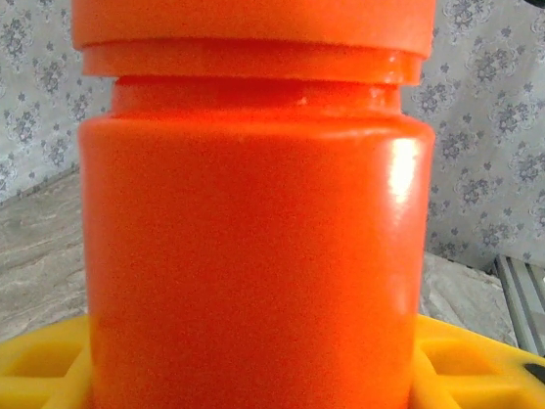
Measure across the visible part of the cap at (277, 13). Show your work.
Actual size ~ 5.1 cm
Edge pixels: (72, 13), (433, 13)
Apparent size = 433 - 72 = 361 px
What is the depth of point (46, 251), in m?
0.493
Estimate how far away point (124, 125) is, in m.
0.049
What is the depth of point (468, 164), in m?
0.620
